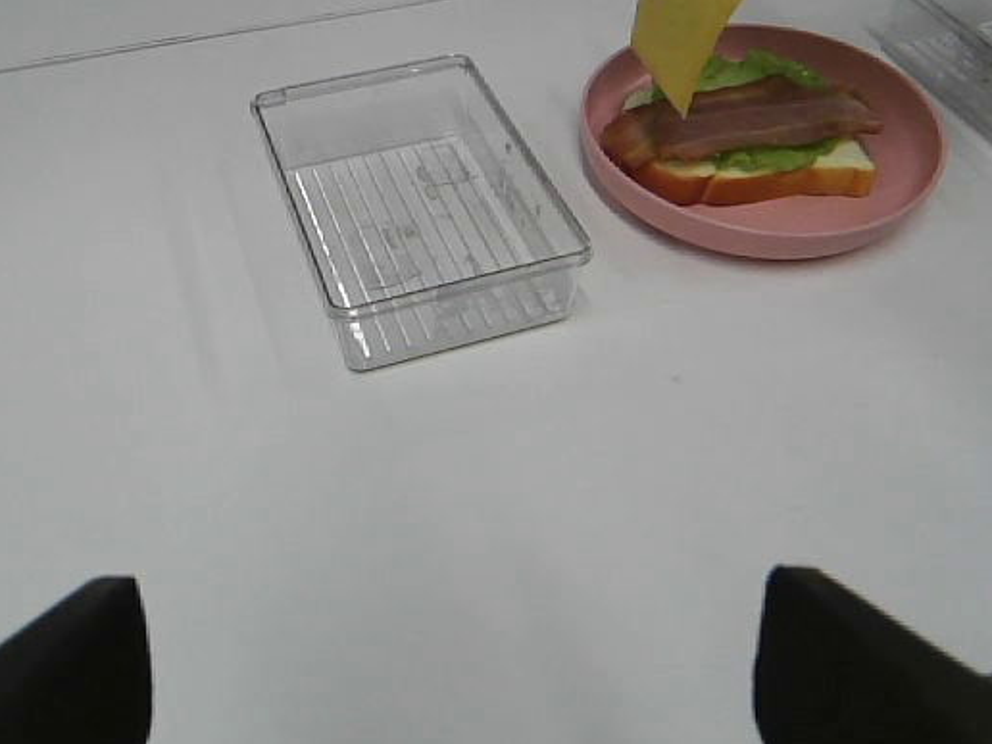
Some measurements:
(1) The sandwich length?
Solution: roughly 16.3 centimetres
